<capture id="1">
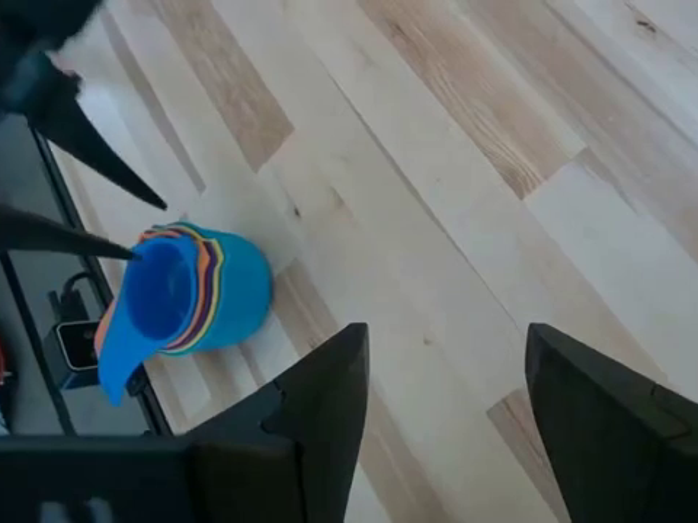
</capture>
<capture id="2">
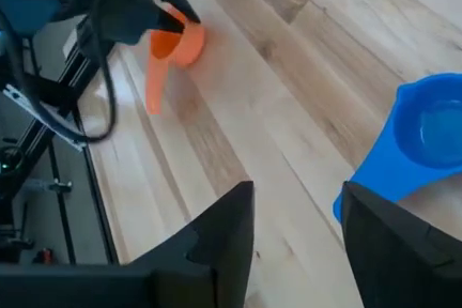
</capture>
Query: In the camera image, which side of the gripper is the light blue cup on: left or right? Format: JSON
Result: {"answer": "right"}
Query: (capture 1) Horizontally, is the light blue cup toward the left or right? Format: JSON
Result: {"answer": "left"}
